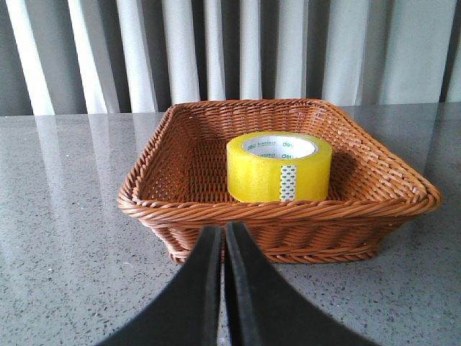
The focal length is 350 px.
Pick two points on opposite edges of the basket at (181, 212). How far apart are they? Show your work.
Physical size ~ 24.1 cm
Opposite edges: (125, 180), (426, 180)
Apparent size = 426 - 125 = 301 px
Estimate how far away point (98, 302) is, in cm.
26.0
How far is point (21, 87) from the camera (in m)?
0.781
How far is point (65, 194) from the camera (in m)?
0.422
